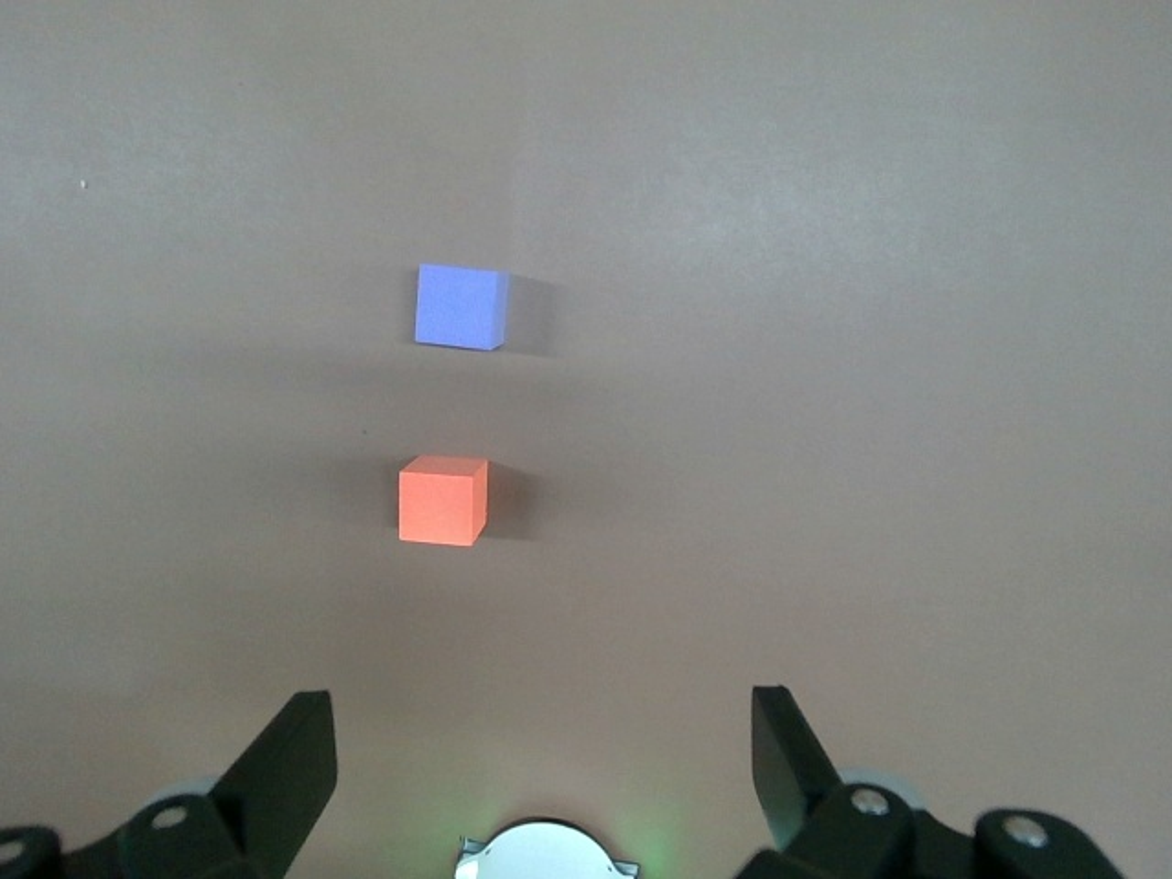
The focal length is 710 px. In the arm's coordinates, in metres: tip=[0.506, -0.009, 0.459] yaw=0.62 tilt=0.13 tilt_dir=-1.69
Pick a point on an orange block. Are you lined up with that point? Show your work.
Orange block: pixel (442, 504)
Going straight down, the gripper lands at: (619, 398)
Offset right in the image ≈ -0.146 m
Offset up in the image ≈ -0.080 m
Image right, in the arm's axes = (cos(yaw), sin(yaw)) = (cos(0.62), sin(0.62)) = (0.814, 0.581)
Image up, in the arm's axes = (-sin(yaw), cos(yaw)) = (-0.581, 0.814)
Move = offset right · image right + offset up · image up = -0.146 · (0.814, 0.581) + (-0.080) · (-0.581, 0.814) = (-0.072, -0.150) m
Target = tip + move = (0.506, -0.009) + (-0.072, -0.150) = (0.434, -0.159) m
Distance to move = √((-0.072)² + (-0.150)²) = 0.166 m
Lined up (within 0.02 m)? 0.166 ≥ 0.02, so no
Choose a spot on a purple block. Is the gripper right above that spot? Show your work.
Purple block: pixel (460, 308)
Going straight down, the gripper lands at: (619, 398)
Offset right in the image ≈ -0.121 m
Offset up in the image ≈ 0.079 m
Image right, in the arm's axes = (cos(yaw), sin(yaw)) = (cos(0.62), sin(0.62)) = (0.814, 0.581)
Image up, in the arm's axes = (-sin(yaw), cos(yaw)) = (-0.581, 0.814)
Move = offset right · image right + offset up · image up = -0.121 · (0.814, 0.581) + 0.079 · (-0.581, 0.814) = (-0.144, -0.006) m
Target = tip + move = (0.506, -0.009) + (-0.144, -0.006) = (0.362, -0.015) m
Distance to move = √((-0.144)² + (-0.006)²) = 0.144 m
Lined up (within 0.02 m)? 0.144 ≥ 0.02, so no
